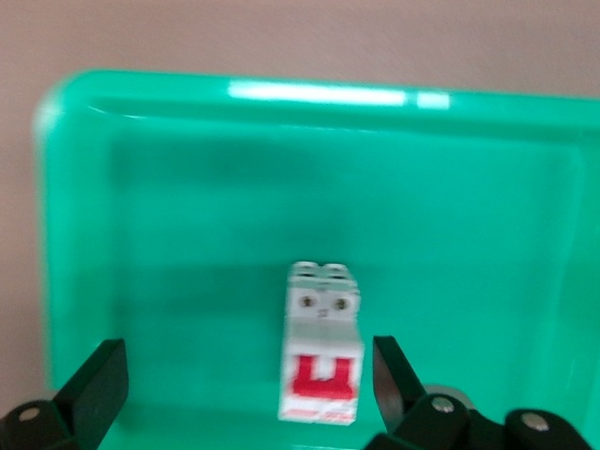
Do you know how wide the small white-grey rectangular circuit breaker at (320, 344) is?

Approximately 3.8 centimeters

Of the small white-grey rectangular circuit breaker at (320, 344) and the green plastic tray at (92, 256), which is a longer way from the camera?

The green plastic tray

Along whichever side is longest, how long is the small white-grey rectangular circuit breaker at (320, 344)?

Approximately 8.7 centimeters

